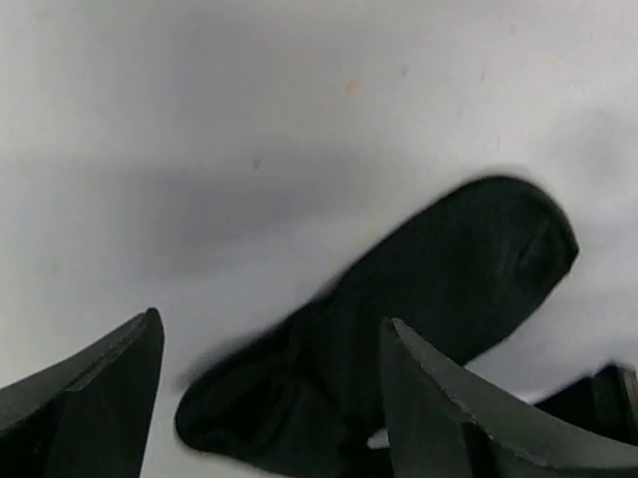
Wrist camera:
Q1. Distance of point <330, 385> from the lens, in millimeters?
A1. Approx. 242 millimeters

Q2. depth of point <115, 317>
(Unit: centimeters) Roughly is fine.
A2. Approx. 20 centimeters

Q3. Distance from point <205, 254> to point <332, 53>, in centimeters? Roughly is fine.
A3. Approx. 8 centimeters

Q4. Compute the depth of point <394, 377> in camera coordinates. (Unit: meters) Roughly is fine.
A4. Approx. 0.13 meters

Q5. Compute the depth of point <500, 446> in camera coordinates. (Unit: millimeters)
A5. Approx. 69 millimeters

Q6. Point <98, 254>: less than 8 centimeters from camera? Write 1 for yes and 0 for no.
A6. 0

